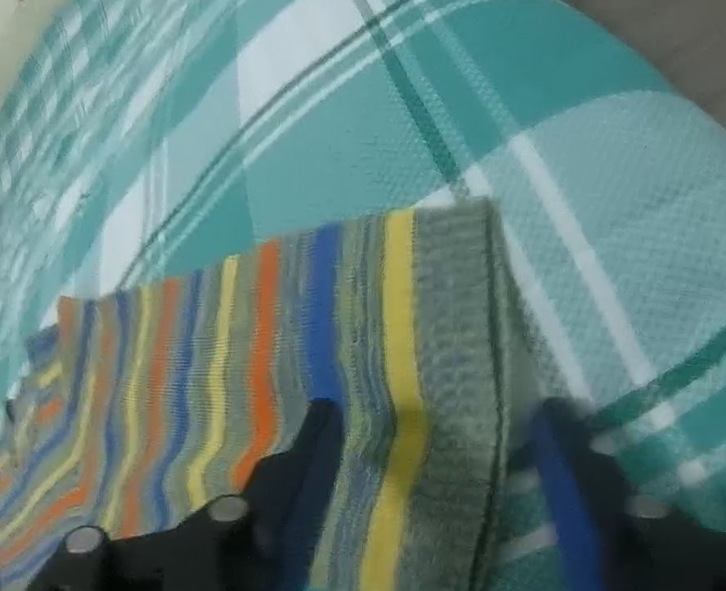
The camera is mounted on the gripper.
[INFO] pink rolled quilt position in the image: No pink rolled quilt in this image.
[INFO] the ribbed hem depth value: 12 cm.
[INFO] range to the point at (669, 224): 10 cm.
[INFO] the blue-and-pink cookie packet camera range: Not in the image.
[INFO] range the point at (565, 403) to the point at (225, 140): 21 cm.
